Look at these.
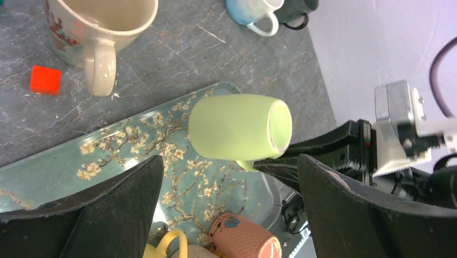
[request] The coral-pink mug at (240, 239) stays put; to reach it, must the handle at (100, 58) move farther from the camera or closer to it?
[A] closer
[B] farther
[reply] [B] farther
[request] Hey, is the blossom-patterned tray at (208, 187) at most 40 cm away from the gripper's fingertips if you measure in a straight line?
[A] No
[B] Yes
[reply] [B] Yes
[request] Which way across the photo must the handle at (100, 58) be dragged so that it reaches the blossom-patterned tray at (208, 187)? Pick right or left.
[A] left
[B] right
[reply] [B] right
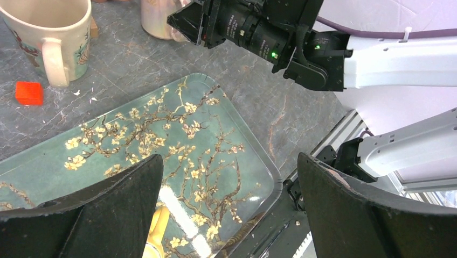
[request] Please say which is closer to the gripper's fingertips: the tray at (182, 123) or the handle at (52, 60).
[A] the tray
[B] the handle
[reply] [B] the handle
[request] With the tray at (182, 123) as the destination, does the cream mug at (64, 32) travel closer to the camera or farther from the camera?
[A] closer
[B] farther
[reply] [B] farther
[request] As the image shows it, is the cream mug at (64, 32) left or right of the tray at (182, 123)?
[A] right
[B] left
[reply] [B] left
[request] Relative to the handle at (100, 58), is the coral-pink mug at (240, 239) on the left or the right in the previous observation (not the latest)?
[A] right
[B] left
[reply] [A] right
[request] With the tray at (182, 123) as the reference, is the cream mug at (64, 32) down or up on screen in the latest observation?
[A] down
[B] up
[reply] [B] up
